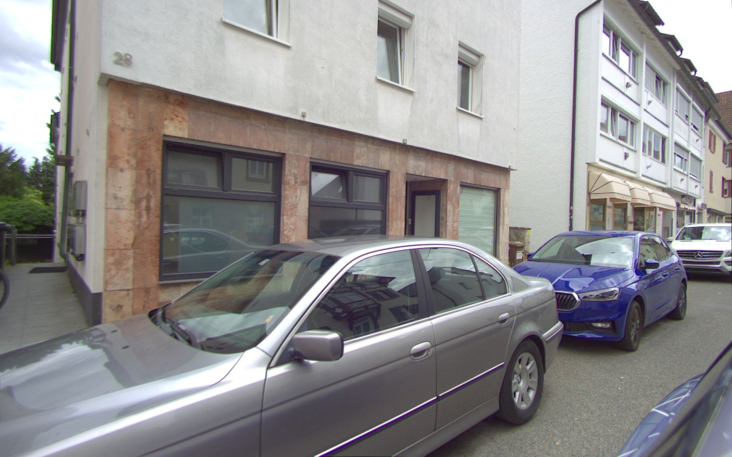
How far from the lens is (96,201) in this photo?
173 inches

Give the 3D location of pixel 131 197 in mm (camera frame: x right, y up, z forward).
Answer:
(-2672, 298, 4411)

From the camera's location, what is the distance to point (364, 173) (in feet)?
22.2

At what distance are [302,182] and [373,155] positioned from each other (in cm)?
158

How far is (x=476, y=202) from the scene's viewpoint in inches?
361

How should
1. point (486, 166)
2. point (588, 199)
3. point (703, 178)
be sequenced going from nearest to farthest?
point (486, 166), point (588, 199), point (703, 178)

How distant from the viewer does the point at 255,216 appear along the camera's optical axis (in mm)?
5666

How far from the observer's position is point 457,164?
27.5 feet

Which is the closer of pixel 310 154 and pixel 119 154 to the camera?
pixel 119 154

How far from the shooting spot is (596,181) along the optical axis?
1289 centimetres

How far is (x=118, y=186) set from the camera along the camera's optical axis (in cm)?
434

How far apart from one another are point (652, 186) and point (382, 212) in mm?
16927

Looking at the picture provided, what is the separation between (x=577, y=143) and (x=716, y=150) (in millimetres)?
24788

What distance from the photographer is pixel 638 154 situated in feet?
52.2

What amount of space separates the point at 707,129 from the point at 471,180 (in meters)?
25.3

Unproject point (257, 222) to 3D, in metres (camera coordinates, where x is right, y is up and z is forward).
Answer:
(-1.58, 0.02, 5.74)

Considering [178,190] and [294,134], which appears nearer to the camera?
[178,190]

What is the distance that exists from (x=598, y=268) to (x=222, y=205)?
512 cm

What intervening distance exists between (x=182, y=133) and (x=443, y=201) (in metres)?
5.42

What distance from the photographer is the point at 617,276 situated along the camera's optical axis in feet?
15.3

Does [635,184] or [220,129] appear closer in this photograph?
[220,129]

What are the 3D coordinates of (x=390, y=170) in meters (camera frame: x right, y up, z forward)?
(0.55, 0.97, 7.07)

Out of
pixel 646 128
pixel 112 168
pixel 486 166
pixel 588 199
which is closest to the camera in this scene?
pixel 112 168
